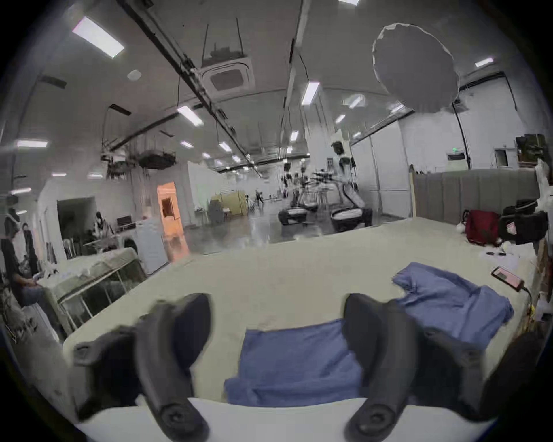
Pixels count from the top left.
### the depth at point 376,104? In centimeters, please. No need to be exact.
561cm

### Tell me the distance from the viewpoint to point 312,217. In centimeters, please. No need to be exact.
441cm

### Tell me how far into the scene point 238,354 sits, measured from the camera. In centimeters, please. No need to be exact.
28cm

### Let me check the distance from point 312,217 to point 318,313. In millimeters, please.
4130mm

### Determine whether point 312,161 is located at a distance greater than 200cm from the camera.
yes

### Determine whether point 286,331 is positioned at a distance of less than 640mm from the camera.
yes

